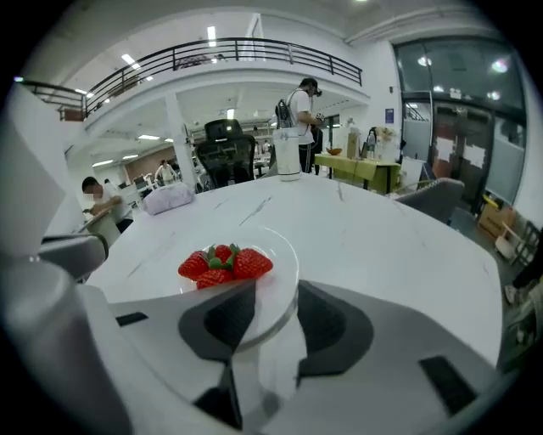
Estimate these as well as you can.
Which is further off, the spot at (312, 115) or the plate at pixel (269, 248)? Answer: That would be the spot at (312, 115).
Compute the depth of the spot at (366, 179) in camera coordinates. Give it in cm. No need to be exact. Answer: Estimated at 104 cm.
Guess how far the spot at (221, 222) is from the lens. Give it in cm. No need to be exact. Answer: Somewhere near 24 cm.
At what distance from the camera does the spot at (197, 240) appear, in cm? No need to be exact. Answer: The spot at (197, 240) sits about 19 cm away.
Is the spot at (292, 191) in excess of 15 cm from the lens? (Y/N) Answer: Y
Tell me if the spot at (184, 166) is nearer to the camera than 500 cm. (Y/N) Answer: Y
